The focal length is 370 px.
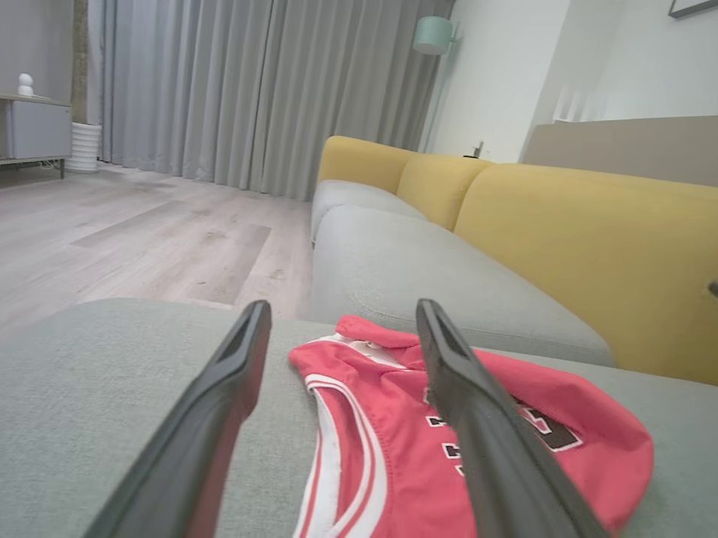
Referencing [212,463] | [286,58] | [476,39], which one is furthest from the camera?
[286,58]

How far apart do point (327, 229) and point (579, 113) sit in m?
1.344

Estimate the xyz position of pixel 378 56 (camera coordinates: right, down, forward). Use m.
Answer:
(0.167, -1.920, 3.354)

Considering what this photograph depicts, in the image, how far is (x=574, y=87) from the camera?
5.772ft

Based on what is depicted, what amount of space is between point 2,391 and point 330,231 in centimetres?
102.7

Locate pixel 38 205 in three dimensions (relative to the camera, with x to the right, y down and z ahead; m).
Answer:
(-1.610, -0.325, 1.729)

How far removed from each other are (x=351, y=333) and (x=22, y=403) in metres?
0.286

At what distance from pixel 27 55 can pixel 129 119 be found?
40.12 inches

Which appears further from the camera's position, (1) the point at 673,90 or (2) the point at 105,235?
(2) the point at 105,235

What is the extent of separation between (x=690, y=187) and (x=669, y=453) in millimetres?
676

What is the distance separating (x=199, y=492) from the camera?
5.5 centimetres

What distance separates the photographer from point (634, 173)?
1.189m

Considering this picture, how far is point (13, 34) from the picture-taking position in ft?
6.731

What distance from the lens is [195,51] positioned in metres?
3.131

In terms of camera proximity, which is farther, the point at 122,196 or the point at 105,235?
the point at 122,196

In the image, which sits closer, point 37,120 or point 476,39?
point 37,120

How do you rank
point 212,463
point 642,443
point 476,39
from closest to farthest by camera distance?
point 212,463
point 642,443
point 476,39

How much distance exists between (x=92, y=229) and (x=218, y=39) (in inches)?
93.28

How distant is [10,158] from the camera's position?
6.045ft

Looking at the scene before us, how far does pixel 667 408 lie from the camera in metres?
0.419

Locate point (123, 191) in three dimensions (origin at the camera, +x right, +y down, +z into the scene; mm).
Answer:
(-1585, -524, 2384)

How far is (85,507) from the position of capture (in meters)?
0.176

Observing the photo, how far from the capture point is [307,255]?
196.5 centimetres
